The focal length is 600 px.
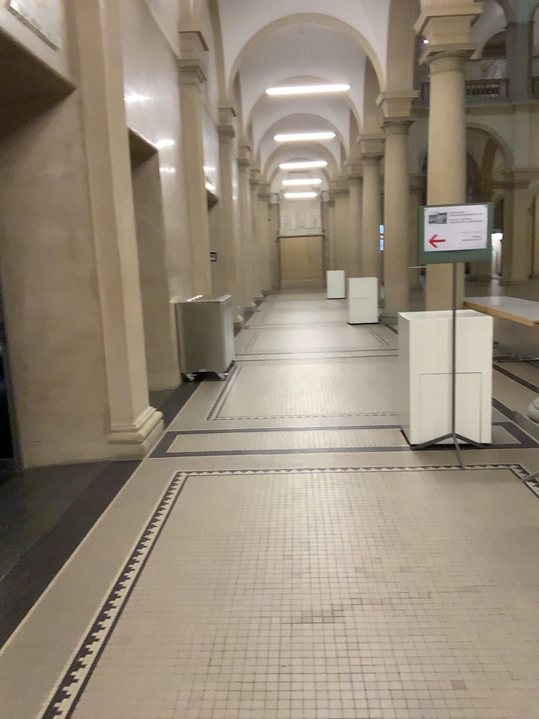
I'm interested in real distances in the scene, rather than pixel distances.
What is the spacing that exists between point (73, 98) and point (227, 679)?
12.7 ft

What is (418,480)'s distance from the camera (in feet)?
13.0

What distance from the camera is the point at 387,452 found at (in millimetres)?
4543

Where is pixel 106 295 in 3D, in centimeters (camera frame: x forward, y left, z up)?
(455, 125, 47)

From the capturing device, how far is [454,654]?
7.35 ft

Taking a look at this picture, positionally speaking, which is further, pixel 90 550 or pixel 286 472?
pixel 286 472

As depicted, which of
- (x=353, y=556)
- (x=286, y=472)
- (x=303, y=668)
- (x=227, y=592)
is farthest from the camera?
(x=286, y=472)

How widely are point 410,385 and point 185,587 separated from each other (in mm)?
2464

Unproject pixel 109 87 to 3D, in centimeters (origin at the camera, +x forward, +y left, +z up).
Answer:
(437, 118, 197)

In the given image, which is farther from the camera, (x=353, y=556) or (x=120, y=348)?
(x=120, y=348)

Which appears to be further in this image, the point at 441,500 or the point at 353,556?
the point at 441,500

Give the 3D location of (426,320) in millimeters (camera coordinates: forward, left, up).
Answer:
(4484, -1169, 278)

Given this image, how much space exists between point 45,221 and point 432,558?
3.41 metres

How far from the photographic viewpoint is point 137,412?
4938 mm

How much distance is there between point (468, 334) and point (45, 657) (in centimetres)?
345

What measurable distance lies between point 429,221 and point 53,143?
2.73 meters

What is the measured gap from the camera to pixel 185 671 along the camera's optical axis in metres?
2.20

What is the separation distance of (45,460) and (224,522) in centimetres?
183

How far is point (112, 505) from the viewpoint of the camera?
371 cm

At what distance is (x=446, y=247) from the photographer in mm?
4160

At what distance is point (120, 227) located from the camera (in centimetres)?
448

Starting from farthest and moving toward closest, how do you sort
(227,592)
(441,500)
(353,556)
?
1. (441,500)
2. (353,556)
3. (227,592)

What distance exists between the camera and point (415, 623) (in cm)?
243
